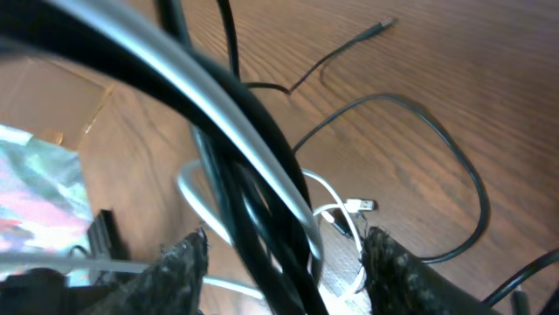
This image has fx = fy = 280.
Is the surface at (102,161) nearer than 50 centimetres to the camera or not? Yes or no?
no
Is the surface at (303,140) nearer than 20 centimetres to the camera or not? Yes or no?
no
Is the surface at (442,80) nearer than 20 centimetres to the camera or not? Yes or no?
no
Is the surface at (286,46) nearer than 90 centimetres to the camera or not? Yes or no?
yes
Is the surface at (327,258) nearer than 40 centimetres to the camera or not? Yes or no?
yes
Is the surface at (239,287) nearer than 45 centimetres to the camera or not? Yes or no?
yes
